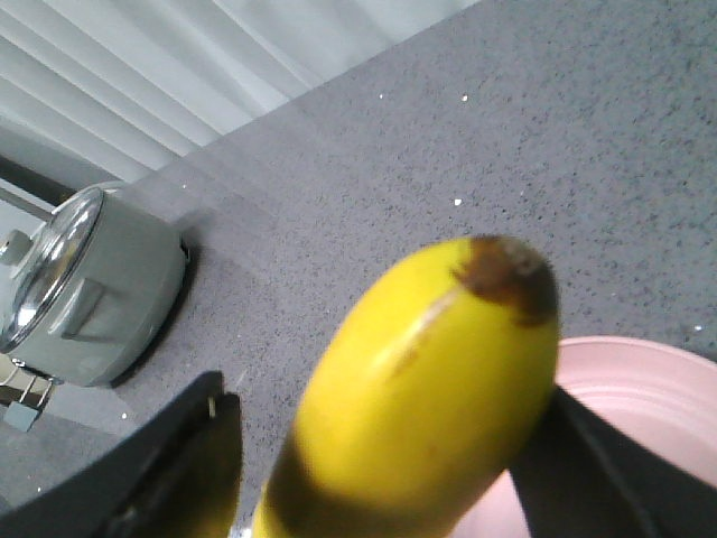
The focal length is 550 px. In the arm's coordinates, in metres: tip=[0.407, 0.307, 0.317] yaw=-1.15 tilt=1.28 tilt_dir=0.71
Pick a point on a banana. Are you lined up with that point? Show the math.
Banana: pixel (429, 389)
Spot straight below the gripper: (369, 407)
Error right in the image: about 0.028 m
Error up in the image: about -0.016 m, after correcting for the viewing angle (in raw pixels, the point is above the landing spot)
Image right, in the arm's axes = (cos(yaw), sin(yaw)) = (cos(-1.15), sin(-1.15)) = (0.408, -0.913)
Image up, in the arm's axes = (-sin(yaw), cos(yaw)) = (0.913, 0.408)
Move = error right * image right + error up * image up = 0.028 * (0.408, -0.913) + (-0.016) * (0.913, 0.408) = (-0.003, -0.032) m
Target = tip + move = (0.407, 0.307) + (-0.003, -0.032) = (0.404, 0.275) m
Length of the move = sqrt((-0.003)^2 + (-0.032)^2) = 0.032 m
Lined up (within 0.02 m)? 0.032 >= 0.02, so no
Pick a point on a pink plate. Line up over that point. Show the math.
Pink plate: pixel (653, 389)
Spot straight below the gripper: (369, 407)
Error right in the image: about 0.015 m
Error up in the image: about 0.074 m
Image right, in the arm's axes = (cos(yaw), sin(yaw)) = (cos(-1.15), sin(-1.15)) = (0.408, -0.913)
Image up, in the arm's axes = (-sin(yaw), cos(yaw)) = (0.913, 0.408)
Move = error right * image right + error up * image up = 0.015 * (0.408, -0.913) + 0.074 * (0.913, 0.408) = (0.074, 0.016) m
Target = tip + move = (0.407, 0.307) + (0.074, 0.016) = (0.481, 0.323) m
Length of the move = sqrt(0.074^2 + 0.016^2) = 0.076 m
Lined up before moving (within 0.02 m)? 0.076 >= 0.02, so no
